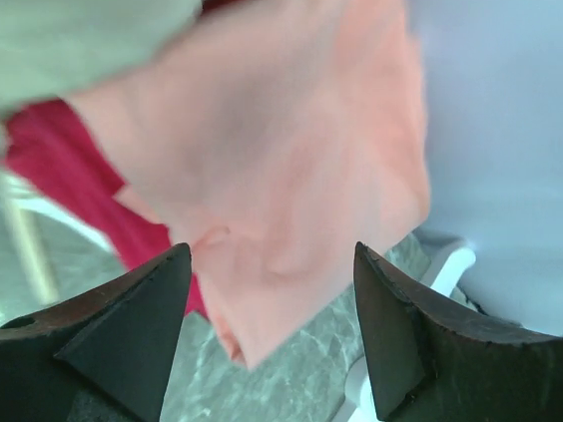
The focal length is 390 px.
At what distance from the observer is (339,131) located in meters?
0.266

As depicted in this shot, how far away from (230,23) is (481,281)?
0.440 metres

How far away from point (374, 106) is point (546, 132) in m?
0.122

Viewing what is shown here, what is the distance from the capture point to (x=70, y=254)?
28.8cm

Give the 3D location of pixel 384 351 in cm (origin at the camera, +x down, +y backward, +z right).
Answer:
(3.7, -10.3, 2.7)

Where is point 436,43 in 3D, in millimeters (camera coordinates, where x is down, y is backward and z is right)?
(-118, -273, 109)

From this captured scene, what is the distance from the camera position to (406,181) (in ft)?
1.026

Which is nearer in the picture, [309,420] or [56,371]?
[56,371]

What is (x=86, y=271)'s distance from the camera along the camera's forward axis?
0.292 meters

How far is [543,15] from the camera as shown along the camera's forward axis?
0.219m

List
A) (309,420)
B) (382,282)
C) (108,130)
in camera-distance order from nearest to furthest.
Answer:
(382,282), (108,130), (309,420)

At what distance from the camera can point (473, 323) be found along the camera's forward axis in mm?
77

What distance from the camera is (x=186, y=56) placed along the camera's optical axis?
18.7cm

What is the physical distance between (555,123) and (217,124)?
229mm

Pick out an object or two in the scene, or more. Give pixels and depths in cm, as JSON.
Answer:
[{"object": "crimson-red t-shirt", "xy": [63, 165], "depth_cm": 20.4}]

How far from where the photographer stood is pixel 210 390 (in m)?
0.330

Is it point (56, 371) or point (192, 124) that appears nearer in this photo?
point (56, 371)

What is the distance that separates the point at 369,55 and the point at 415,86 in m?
0.049
